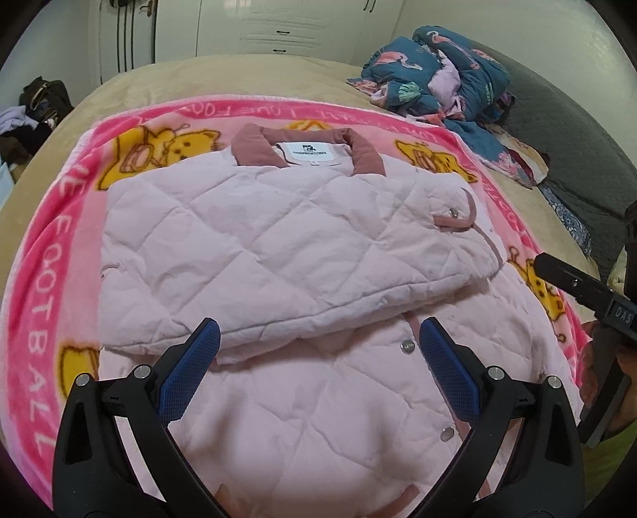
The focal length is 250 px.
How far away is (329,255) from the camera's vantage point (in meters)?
0.186

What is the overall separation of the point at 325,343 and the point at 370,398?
6.1 cm

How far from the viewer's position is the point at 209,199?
0.642ft

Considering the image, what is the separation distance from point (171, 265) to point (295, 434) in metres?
0.153

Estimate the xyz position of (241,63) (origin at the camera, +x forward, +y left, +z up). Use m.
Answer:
(0.868, 0.365, 0.905)

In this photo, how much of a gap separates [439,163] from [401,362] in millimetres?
495

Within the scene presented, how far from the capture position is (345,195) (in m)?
0.228

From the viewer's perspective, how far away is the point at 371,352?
0.197 metres

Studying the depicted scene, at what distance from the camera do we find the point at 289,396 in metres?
0.160

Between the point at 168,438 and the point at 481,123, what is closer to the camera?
the point at 168,438

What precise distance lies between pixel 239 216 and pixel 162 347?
0.389 ft

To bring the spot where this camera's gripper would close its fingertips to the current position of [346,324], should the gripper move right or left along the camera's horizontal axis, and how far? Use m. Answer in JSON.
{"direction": "right", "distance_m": 0.021}

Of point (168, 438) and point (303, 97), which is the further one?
point (303, 97)

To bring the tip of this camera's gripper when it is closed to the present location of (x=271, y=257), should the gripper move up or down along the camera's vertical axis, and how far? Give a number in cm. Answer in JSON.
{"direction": "up", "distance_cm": 3.2}

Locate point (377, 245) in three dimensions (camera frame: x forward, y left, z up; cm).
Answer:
(20.6, -5.1, 0.7)

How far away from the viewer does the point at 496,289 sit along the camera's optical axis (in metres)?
0.275

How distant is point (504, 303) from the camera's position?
0.856 ft

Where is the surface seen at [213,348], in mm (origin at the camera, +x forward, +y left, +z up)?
(99, 48, -44)

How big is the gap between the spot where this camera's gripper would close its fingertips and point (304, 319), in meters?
0.031

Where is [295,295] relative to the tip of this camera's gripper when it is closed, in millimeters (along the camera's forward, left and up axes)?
(33, 15, 6)

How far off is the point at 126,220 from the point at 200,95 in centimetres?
58.9

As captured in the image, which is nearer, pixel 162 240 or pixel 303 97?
pixel 162 240

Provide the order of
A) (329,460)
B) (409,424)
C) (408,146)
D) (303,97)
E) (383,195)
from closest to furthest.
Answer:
(329,460) < (409,424) < (383,195) < (408,146) < (303,97)

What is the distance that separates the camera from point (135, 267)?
0.503 ft

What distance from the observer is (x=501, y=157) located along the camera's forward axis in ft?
2.353

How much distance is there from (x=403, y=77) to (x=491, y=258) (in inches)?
30.32

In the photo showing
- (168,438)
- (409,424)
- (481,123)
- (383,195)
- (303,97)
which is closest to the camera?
(168,438)
